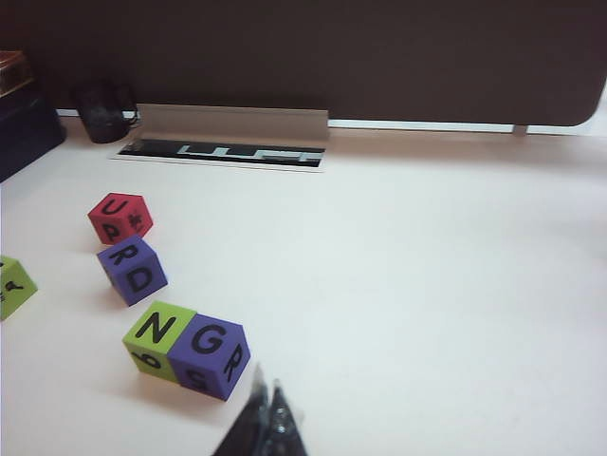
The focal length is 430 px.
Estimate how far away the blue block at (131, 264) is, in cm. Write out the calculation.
Actual size ≈ 6.8 cm
Edges: (120, 243), (147, 294)
Size in the image = √((147 − 120)² + (294 − 243)²) = 58 px
Distance from the camera = focal length × actual size / size in the image = 430 × 6.8 / 58 = 50.4 cm
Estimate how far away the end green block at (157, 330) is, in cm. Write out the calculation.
Actual size ≈ 6.8 cm
Edges: (147, 372), (165, 303)
Size in the image = √((165 − 147)² + (372 − 303)²) = 71 px
Distance from the camera = focal length × actual size / size in the image = 430 × 6.8 / 71 = 41.2 cm
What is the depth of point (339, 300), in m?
0.478
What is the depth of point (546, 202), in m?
0.583
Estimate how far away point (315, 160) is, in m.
0.717
